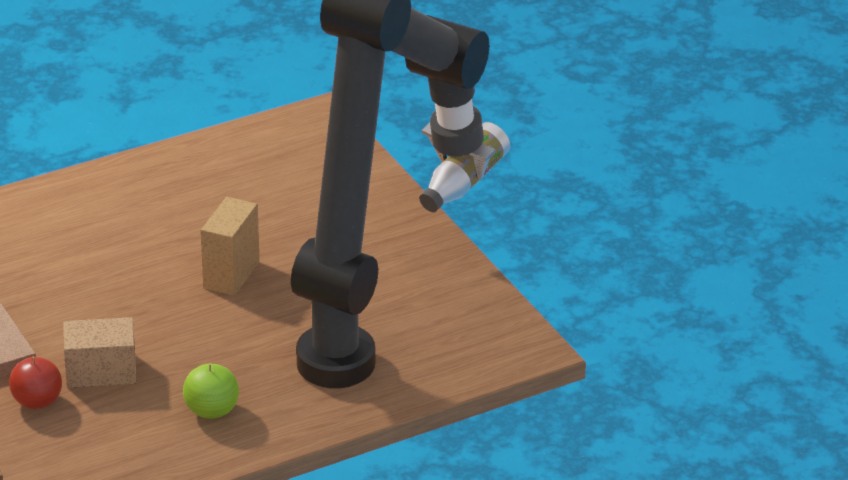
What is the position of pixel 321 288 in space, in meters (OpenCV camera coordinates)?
(-0.125, 0.059, 3.628)

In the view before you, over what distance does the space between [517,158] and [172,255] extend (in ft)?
4.748

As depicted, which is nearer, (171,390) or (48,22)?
(171,390)

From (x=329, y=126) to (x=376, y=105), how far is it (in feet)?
0.207

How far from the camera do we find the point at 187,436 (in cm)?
362.6

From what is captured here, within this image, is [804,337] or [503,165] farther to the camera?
[503,165]

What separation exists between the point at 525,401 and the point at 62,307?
1099 millimetres

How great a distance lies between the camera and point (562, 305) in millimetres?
4928

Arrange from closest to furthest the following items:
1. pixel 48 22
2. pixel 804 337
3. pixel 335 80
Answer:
pixel 335 80
pixel 804 337
pixel 48 22

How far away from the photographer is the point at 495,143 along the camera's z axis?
3.923 m

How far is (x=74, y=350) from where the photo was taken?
3668 mm

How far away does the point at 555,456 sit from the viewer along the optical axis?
461.3 centimetres

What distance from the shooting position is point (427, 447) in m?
4.629

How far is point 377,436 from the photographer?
364.1cm

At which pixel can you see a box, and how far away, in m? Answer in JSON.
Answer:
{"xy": [230, 246], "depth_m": 3.812}

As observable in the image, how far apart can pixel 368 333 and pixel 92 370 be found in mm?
347

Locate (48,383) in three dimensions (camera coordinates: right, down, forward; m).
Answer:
(-0.458, 0.175, 3.636)

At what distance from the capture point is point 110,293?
3861 millimetres
